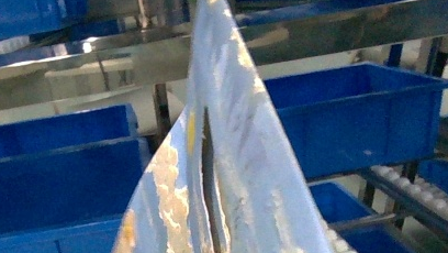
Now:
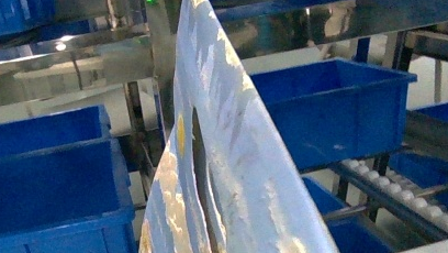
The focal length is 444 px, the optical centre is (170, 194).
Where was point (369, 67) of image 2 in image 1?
[402, 72]
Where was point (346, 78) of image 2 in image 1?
[377, 83]
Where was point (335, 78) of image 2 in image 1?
[366, 83]
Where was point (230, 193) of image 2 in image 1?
moved
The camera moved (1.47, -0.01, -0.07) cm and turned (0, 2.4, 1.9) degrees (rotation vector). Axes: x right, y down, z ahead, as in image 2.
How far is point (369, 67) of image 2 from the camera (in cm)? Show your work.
In image 1: (402, 72)
Lens distortion: small
With the camera's turn undone = (402, 72) rotated by (0, -2.4, -1.9) degrees = (375, 67)
Shift in x = 375 - 369 = 6 px, too small to triangulate
Depth: about 101.8 cm
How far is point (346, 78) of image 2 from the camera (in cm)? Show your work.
In image 1: (377, 83)
Lens distortion: small
With the camera's turn undone = (377, 83) rotated by (0, -2.4, -1.9) degrees = (351, 79)
Shift in x = 351 - 346 = 5 px, too small to triangulate
Depth: about 109.8 cm
